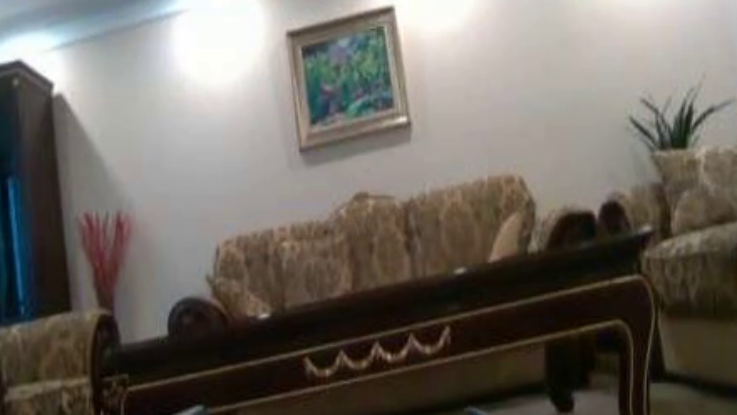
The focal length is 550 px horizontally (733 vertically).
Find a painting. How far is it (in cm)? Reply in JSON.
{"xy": [345, 61], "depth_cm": 384.4}
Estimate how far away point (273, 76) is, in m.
3.898
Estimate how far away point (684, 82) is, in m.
3.612
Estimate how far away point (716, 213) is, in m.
2.175
